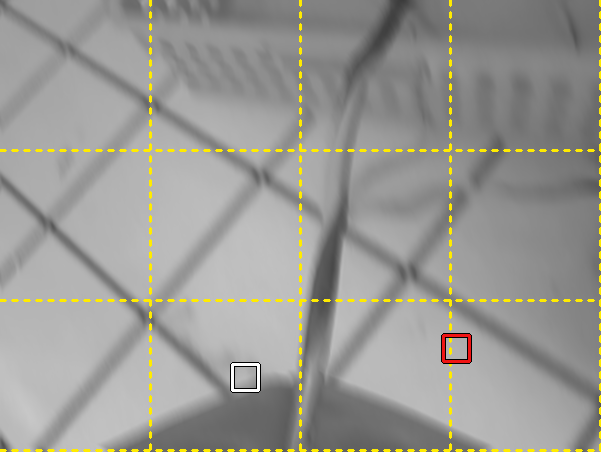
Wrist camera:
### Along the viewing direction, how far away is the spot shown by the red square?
Estimated at 27.0 centimeters.

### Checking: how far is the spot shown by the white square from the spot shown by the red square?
approx 10.2 centimeters

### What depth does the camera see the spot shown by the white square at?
29.0 centimeters, roughly.

